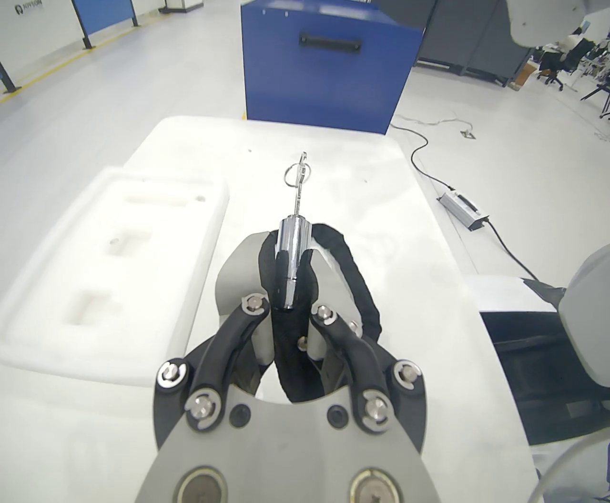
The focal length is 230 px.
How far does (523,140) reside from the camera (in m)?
2.117

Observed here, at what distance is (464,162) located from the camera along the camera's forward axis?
5.670 feet

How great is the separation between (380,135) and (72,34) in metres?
4.347

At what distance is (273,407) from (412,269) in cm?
33.8

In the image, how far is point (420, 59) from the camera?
306.7 cm

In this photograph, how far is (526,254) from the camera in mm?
1221

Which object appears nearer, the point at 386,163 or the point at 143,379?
the point at 143,379

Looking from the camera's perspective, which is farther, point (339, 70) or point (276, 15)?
point (339, 70)

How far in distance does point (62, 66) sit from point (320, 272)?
4.125 meters

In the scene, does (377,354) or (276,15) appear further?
(276,15)

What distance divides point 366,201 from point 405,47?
15.21 inches

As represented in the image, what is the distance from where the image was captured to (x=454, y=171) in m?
1.638

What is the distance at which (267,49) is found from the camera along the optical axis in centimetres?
51.2

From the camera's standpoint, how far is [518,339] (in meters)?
0.598

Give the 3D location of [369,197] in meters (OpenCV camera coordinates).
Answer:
(0.148, -0.110, 0.434)

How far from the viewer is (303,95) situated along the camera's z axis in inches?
22.89

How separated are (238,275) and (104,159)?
5.973 feet

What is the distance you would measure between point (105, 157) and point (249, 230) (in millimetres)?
1618

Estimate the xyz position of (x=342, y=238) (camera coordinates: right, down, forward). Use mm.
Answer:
(76, -26, 343)

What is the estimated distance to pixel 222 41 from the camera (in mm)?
3063

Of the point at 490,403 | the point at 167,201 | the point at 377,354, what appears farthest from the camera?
the point at 167,201

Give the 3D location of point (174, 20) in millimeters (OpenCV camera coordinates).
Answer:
(-2183, -4365, 3859)

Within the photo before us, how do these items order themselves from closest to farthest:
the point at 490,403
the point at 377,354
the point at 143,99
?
the point at 377,354 < the point at 490,403 < the point at 143,99
